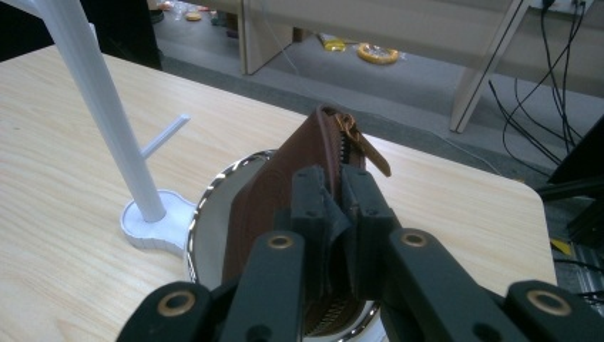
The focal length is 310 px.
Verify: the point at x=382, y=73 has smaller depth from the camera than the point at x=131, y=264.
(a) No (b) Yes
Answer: a
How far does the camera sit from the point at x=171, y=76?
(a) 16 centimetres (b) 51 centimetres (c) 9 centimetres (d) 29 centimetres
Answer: b
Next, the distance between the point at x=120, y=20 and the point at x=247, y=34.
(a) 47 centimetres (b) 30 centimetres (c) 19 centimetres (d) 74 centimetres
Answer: d
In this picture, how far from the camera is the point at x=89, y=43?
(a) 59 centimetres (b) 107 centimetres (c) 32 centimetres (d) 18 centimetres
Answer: d
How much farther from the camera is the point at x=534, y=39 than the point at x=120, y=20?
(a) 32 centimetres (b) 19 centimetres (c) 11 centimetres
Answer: b
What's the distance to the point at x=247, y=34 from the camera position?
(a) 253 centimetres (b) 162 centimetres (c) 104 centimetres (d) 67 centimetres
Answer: b
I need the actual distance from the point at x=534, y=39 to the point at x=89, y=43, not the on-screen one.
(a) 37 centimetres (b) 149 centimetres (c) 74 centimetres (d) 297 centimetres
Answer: b
